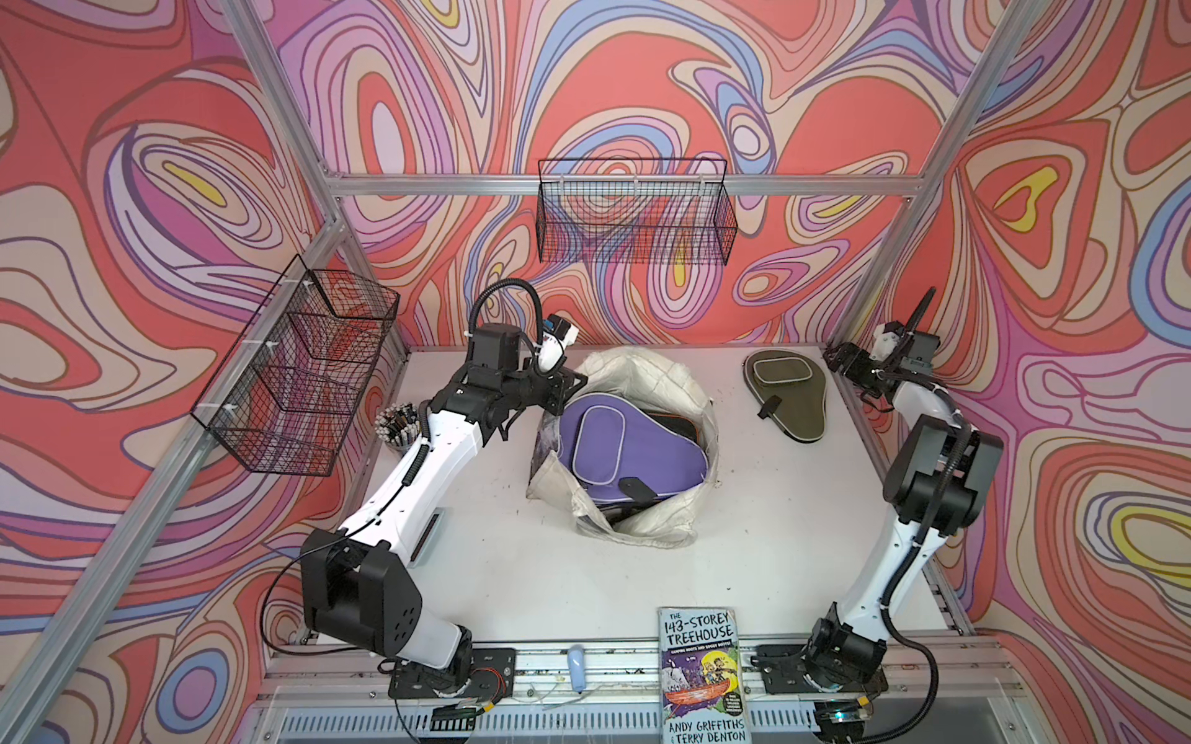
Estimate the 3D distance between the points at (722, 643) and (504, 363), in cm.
57.8
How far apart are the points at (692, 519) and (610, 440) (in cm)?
20.2
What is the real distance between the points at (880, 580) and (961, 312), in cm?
53.4
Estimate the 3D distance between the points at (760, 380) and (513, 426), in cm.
67.6
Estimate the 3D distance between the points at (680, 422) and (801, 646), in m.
0.429
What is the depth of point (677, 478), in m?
0.800
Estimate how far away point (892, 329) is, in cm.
91.3
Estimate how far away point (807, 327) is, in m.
1.227
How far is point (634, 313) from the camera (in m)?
1.189
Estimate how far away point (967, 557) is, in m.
0.840
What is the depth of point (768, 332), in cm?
124.0
